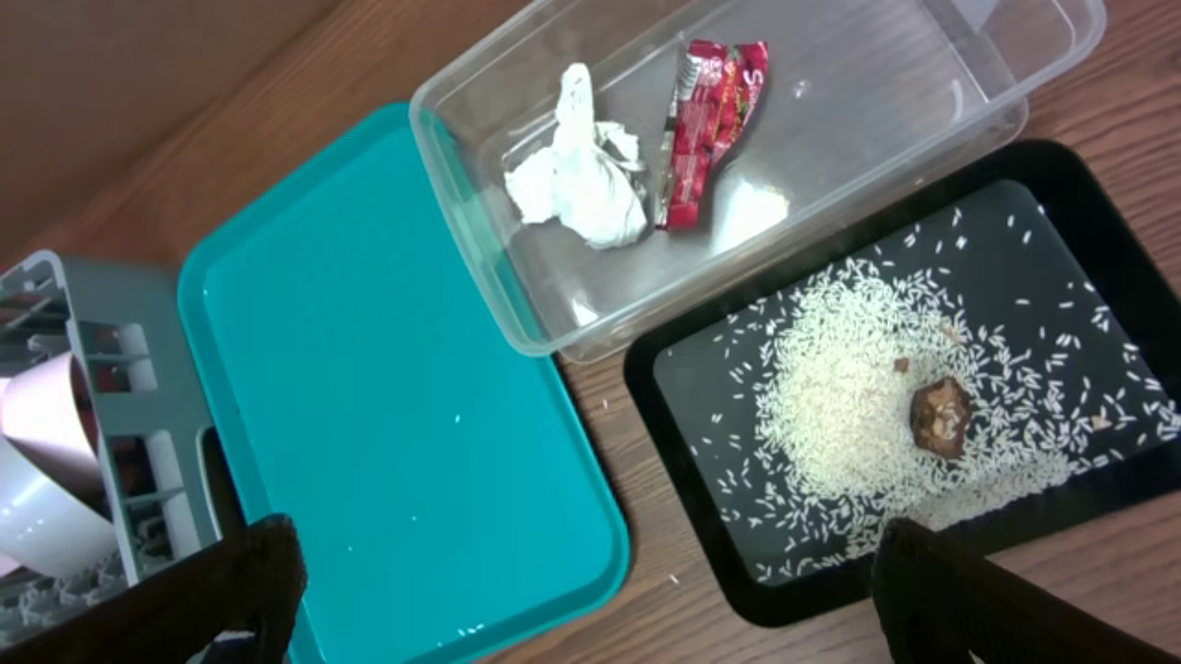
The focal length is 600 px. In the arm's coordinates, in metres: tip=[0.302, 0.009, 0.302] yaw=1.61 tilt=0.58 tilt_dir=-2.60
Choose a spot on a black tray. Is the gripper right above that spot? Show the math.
Black tray: pixel (687, 399)
Spot straight below the gripper: (731, 415)
Offset right in the picture: about -0.028 m
Offset up in the picture: about 0.010 m
Picture right, in the arm's axes = (cos(yaw), sin(yaw)) = (cos(1.61), sin(1.61)) = (-0.039, 0.999)
Picture up, in the arm's axes = (-sin(yaw), cos(yaw)) = (-0.999, -0.039)
Move = offset right * picture right + offset up * picture up = -0.028 * (-0.039, 0.999) + 0.010 * (-0.999, -0.039) = (-0.009, -0.028) m
Target = tip + move = (0.302, 0.009) + (-0.009, -0.028) = (0.293, -0.019) m
Length of the move = sqrt((-0.009)^2 + (-0.028)^2) = 0.029 m
Lined up (within 0.02 m)? 0.029 >= 0.02, so no
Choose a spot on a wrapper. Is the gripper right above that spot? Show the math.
Wrapper: pixel (711, 111)
Spot straight below the gripper: (731, 415)
Offset right in the picture: about -0.007 m
Offset up in the picture: about 0.192 m
Picture right, in the arm's axes = (cos(yaw), sin(yaw)) = (cos(1.61), sin(1.61)) = (-0.039, 0.999)
Picture up, in the arm's axes = (-sin(yaw), cos(yaw)) = (-0.999, -0.039)
Move = offset right * picture right + offset up * picture up = -0.007 * (-0.039, 0.999) + 0.192 * (-0.999, -0.039) = (-0.192, -0.014) m
Target = tip + move = (0.302, 0.009) + (-0.192, -0.014) = (0.110, -0.005) m
Length of the move = sqrt((-0.192)^2 + (-0.014)^2) = 0.193 m
Lined up (within 0.02 m)? 0.193 >= 0.02, so no
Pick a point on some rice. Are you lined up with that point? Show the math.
Rice: pixel (833, 399)
Spot straight below the gripper: (731, 415)
Offset right in the picture: about 0.062 m
Offset up in the picture: about 0.012 m
Picture right, in the arm's axes = (cos(yaw), sin(yaw)) = (cos(1.61), sin(1.61)) = (-0.039, 0.999)
Picture up, in the arm's axes = (-sin(yaw), cos(yaw)) = (-0.999, -0.039)
Move = offset right * picture right + offset up * picture up = 0.062 * (-0.039, 0.999) + 0.012 * (-0.999, -0.039) = (-0.014, 0.061) m
Target = tip + move = (0.302, 0.009) + (-0.014, 0.061) = (0.288, 0.070) m
Length of the move = sqrt((-0.014)^2 + 0.061^2) = 0.063 m
Lined up (within 0.02 m)? 0.063 >= 0.02, so no
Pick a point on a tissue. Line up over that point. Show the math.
Tissue: pixel (576, 166)
Spot straight below the gripper: (731, 415)
Offset right in the picture: about -0.093 m
Offset up in the picture: about 0.161 m
Picture right, in the arm's axes = (cos(yaw), sin(yaw)) = (cos(1.61), sin(1.61)) = (-0.039, 0.999)
Picture up, in the arm's axes = (-sin(yaw), cos(yaw)) = (-0.999, -0.039)
Move = offset right * picture right + offset up * picture up = -0.093 * (-0.039, 0.999) + 0.161 * (-0.999, -0.039) = (-0.157, -0.099) m
Target = tip + move = (0.302, 0.009) + (-0.157, -0.099) = (0.145, -0.090) m
Length of the move = sqrt((-0.157)^2 + (-0.099)^2) = 0.186 m
Already lined up (within 0.02 m)? 0.186 >= 0.02, so no
